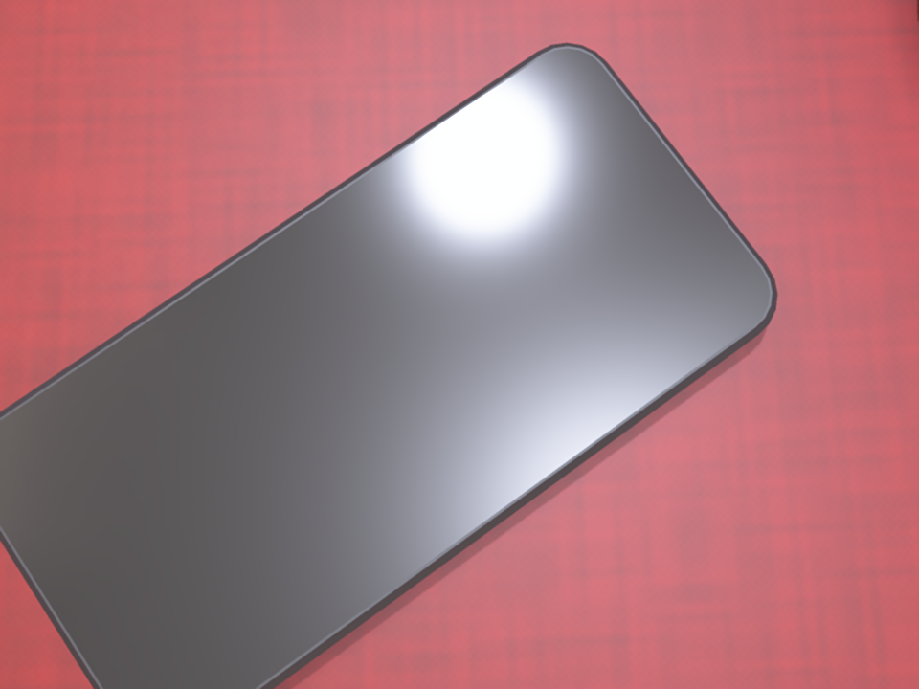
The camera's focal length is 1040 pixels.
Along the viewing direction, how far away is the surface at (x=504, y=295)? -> 0.199 metres.
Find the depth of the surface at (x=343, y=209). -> 0.202 metres.
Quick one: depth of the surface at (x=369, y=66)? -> 0.216 metres.
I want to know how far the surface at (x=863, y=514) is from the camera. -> 0.201 metres.
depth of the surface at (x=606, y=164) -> 0.204 metres.
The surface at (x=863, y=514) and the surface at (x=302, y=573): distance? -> 0.107 metres.
